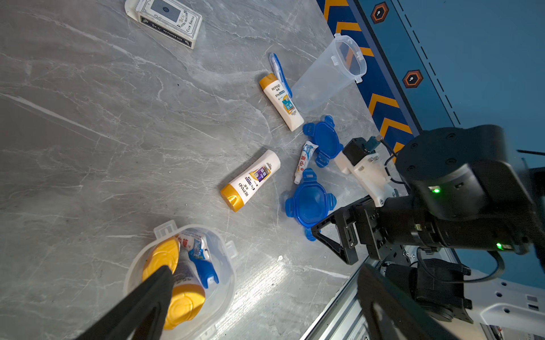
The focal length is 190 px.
Could you estimate how far the toothbrush at (278, 72) is from the camera? -> approximately 16.7 inches
Could you estimate how far the toothpaste tube at (305, 161) is from the camera? -> approximately 15.7 inches
Could you estimate how far the spot at (333, 25) is from the camera? -> approximately 25.0 inches
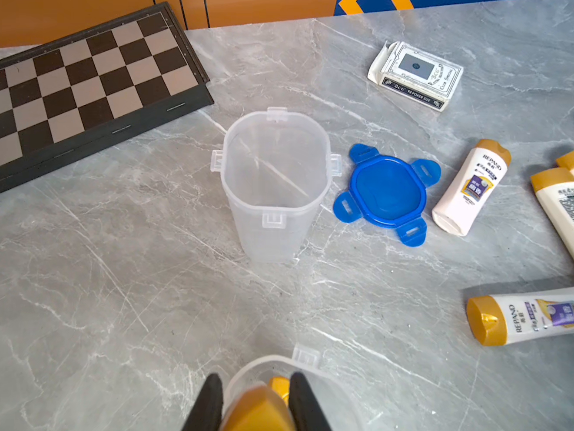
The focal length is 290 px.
Could you estimate how far the spot at (39, 299) is from the camera? -> approximately 10.9 inches
Could you estimate how far the spot at (129, 11) is from the camera? -> approximately 16.5 inches
Could you estimate how far the spot at (257, 403) is from the camera? -> approximately 3.0 inches
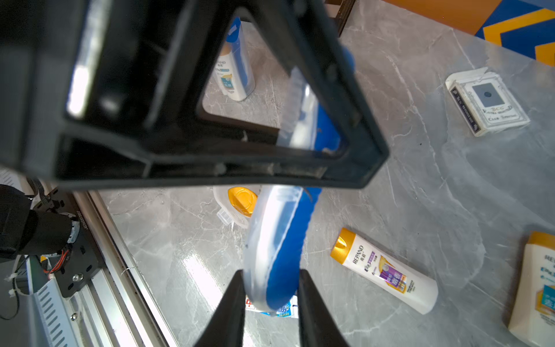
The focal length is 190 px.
Could you estimate how far the spot at (148, 222) is from the camera? -> approximately 13.3 inches
Could you estimate how far the held toothbrush at (279, 240) is from the camera? -> approximately 2.9 inches
Could you estimate how far the spot at (129, 329) is from the camera? -> approximately 11.3 inches
